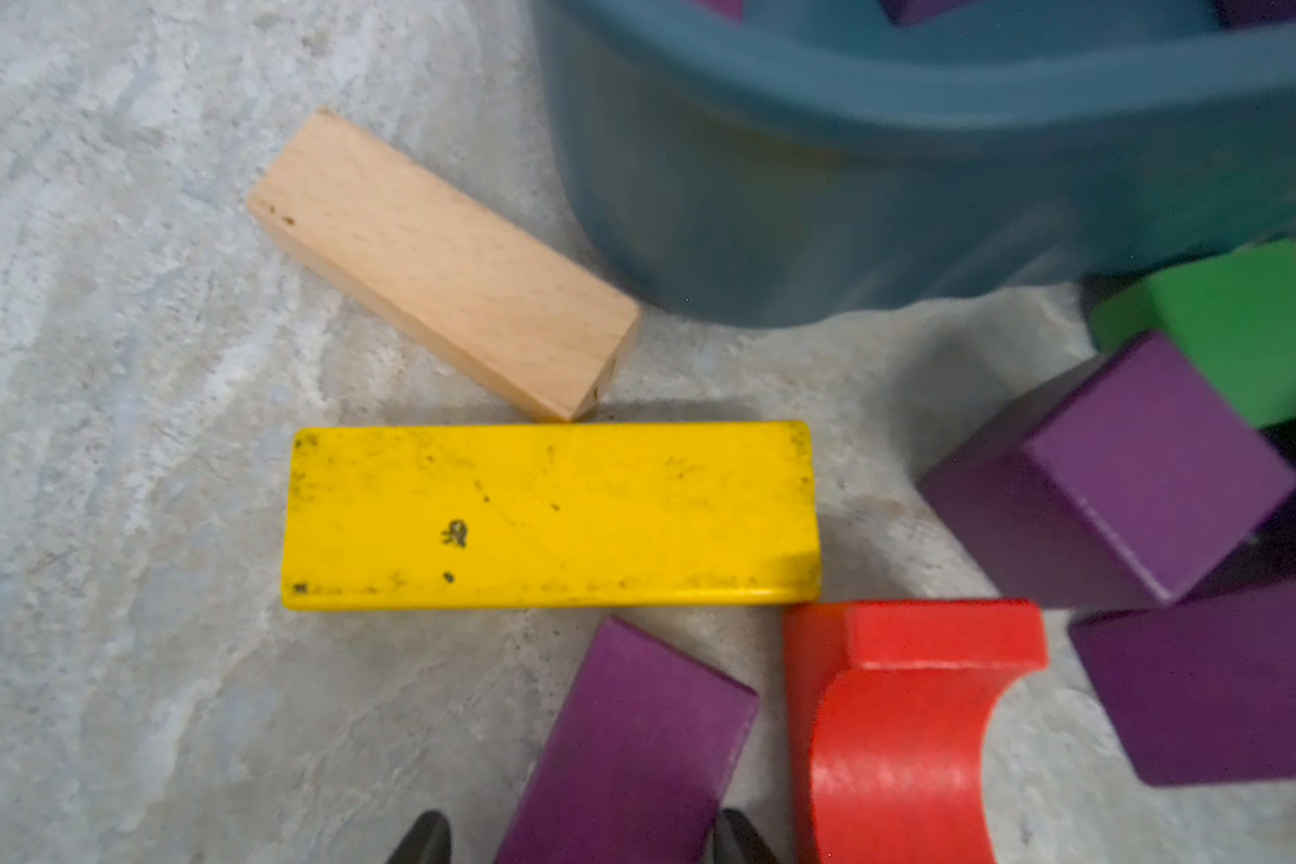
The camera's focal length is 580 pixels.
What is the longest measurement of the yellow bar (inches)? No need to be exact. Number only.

3

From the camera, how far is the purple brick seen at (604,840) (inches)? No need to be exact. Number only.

4

